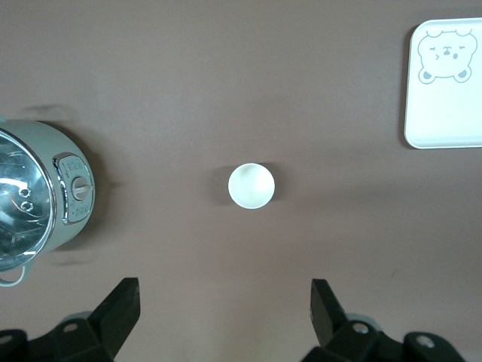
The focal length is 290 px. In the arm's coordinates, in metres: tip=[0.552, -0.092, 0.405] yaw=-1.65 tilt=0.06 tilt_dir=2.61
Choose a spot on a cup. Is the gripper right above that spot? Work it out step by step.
Cup: at (251, 182)
Where the gripper would land: (243, 190)
Gap right in the image ≈ 0.015 m
Gap up in the image ≈ 0.010 m
Image right, in the arm's axes = (cos(yaw), sin(yaw)) = (cos(-1.65), sin(-1.65)) = (-0.079, -0.997)
Image up, in the arm's axes = (-sin(yaw), cos(yaw)) = (0.997, -0.079)
Move = gap right × image right + gap up × image up = 0.015 × (-0.079, -0.997) + 0.010 × (0.997, -0.079) = (0.009, -0.016) m
Target = tip + move = (0.552, -0.092) + (0.009, -0.016) = (0.561, -0.108) m
Length of the move = √(0.009² + (-0.016)²) = 0.018 m
Lined up (within 0.02 m)? 0.018 < 0.02, so yes
